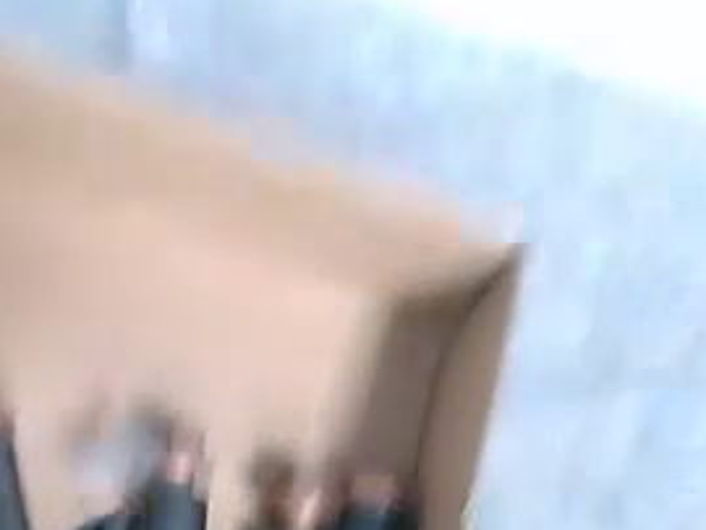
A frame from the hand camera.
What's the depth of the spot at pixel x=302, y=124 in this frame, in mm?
About 356 millimetres
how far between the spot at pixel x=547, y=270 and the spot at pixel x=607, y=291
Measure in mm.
About 19 millimetres
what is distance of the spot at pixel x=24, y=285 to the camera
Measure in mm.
About 313 millimetres
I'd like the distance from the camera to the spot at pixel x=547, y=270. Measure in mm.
About 357 millimetres
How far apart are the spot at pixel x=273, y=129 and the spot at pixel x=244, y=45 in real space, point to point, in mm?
About 29 millimetres
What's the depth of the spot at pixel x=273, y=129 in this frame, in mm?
About 353 millimetres
